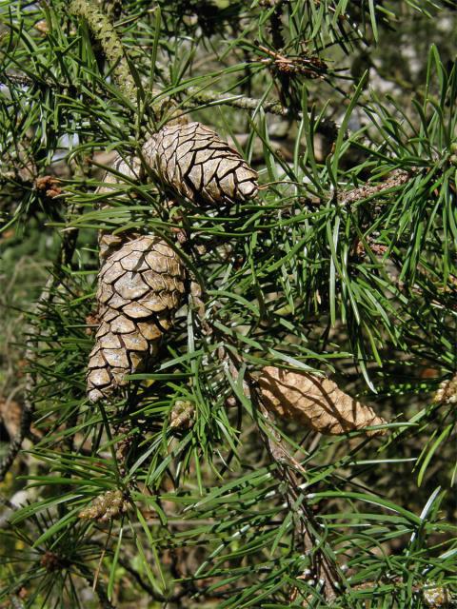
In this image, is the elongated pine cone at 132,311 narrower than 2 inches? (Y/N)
Y
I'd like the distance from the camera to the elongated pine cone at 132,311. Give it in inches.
10.8 inches
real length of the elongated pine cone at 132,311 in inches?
2.0 inches
